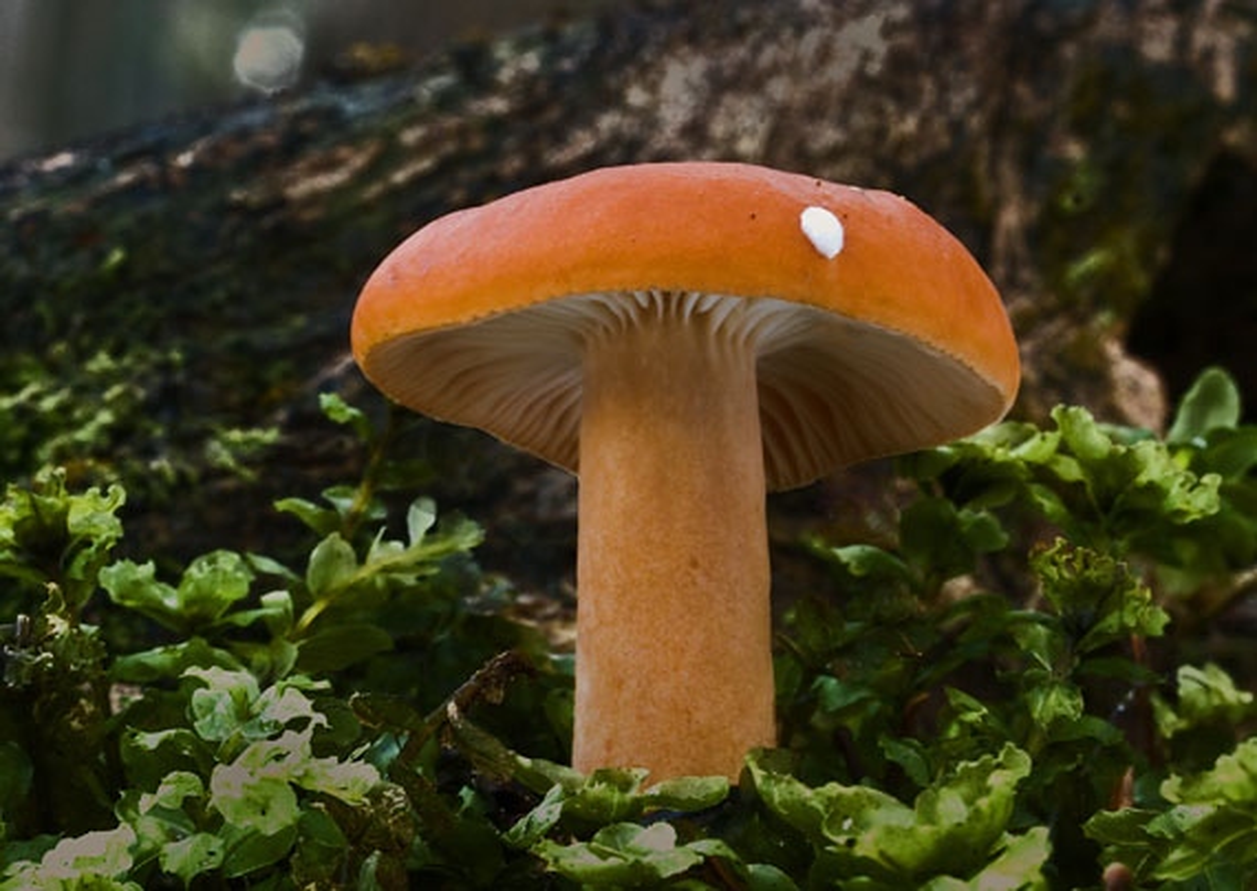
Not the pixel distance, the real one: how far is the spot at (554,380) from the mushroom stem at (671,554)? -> Around 4.5 centimeters
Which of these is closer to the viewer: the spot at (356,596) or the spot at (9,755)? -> The spot at (9,755)
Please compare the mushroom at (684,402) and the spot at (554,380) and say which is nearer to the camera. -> The mushroom at (684,402)
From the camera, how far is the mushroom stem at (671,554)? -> Around 18.4 centimeters
